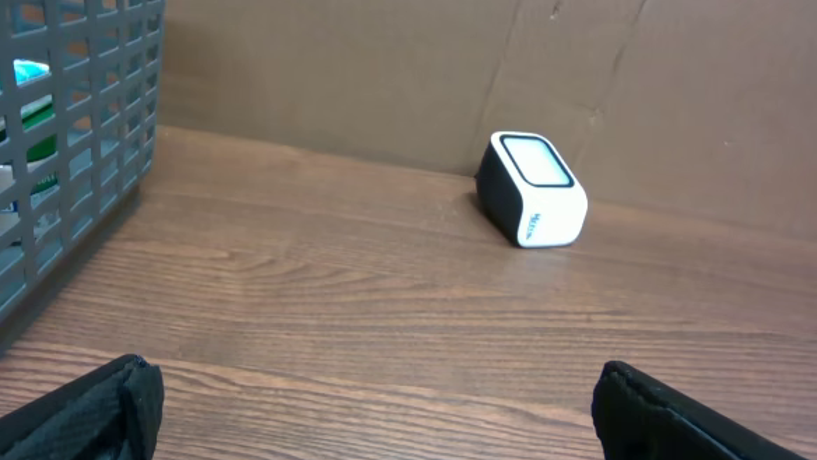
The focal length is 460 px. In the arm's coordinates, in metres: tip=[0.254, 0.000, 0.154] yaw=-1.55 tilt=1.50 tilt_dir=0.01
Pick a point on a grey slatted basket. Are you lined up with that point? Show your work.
Grey slatted basket: pixel (53, 34)
Going straight down, the gripper lands: below the image
Error right in the image ≈ -0.167 m
Error up in the image ≈ 0.181 m
Image right, in the arm's axes = (cos(yaw), sin(yaw)) = (cos(-1.55), sin(-1.55)) = (0.021, -1.000)
Image up, in the arm's axes = (-sin(yaw), cos(yaw)) = (1.000, 0.021)
Move = error right × image right + error up × image up = -0.167 × (0.021, -1.000) + 0.181 × (1.000, 0.021) = (0.177, 0.171) m
Goal = tip + move = (0.254, 0.000) + (0.177, 0.171) = (0.431, 0.171) m
Distance to move = √(0.177² + 0.171²) = 0.246 m
Lined up (within 0.02 m)? 0.246 ≥ 0.02, so no
